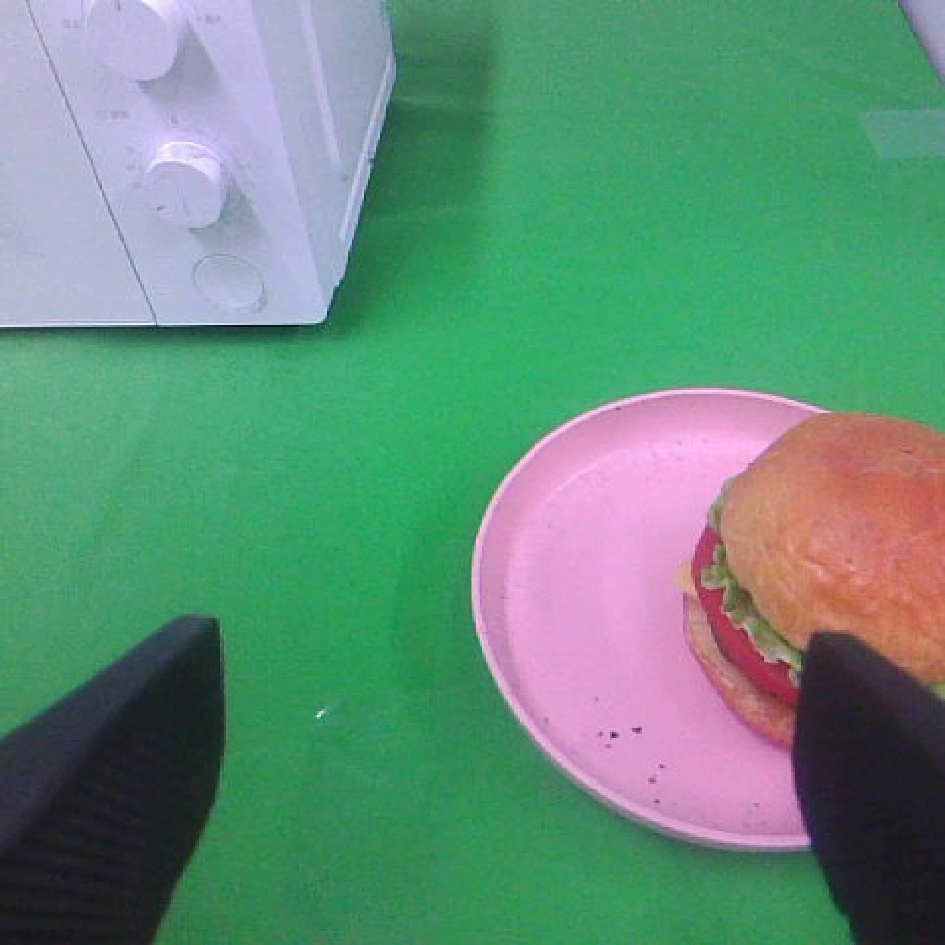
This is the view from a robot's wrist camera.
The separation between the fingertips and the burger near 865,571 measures 22 centimetres.
